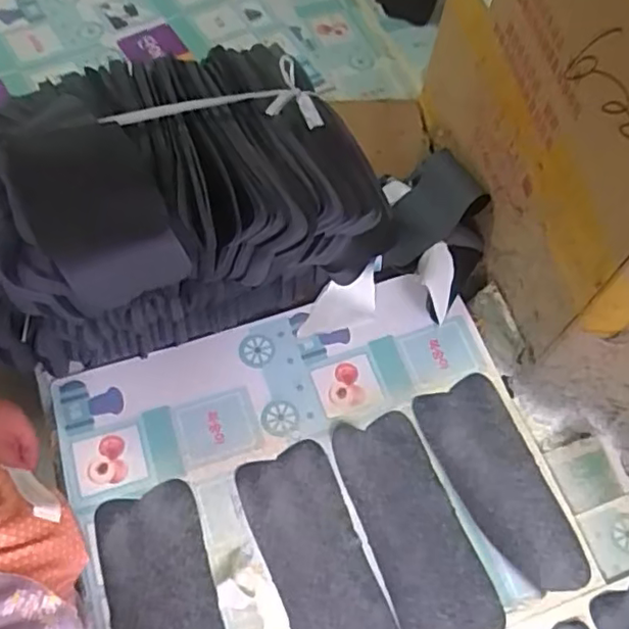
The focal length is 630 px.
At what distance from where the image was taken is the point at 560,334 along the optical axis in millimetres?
587

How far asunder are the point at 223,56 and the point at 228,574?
1.746 feet

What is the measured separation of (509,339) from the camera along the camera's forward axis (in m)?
0.682

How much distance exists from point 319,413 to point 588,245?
318 millimetres

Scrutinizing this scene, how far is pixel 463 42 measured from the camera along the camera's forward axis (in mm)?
787

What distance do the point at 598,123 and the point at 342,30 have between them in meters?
0.635

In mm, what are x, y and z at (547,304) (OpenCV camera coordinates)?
(229, -9, 612)

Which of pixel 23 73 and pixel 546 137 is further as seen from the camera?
pixel 23 73

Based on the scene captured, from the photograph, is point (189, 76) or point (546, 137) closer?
point (546, 137)

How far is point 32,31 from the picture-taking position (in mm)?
969

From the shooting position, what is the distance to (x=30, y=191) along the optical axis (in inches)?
21.85

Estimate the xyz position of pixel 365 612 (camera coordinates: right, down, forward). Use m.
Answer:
(0.047, 0.276, 0.571)

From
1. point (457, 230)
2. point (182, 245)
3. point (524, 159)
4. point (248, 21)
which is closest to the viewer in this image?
point (182, 245)

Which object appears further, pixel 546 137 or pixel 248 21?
pixel 248 21

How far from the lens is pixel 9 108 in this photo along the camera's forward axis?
2.064 feet

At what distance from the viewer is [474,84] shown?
2.485 feet

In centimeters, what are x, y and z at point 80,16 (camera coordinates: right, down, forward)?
(-36.2, -45.9, 99.6)

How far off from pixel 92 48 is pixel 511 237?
69.3cm

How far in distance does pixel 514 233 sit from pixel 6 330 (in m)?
0.530

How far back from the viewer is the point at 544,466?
25.29 inches

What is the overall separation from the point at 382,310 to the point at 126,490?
0.340 meters

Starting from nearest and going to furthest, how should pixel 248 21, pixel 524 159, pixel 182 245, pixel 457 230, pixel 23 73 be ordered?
1. pixel 182 245
2. pixel 524 159
3. pixel 457 230
4. pixel 23 73
5. pixel 248 21

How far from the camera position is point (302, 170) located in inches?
25.35
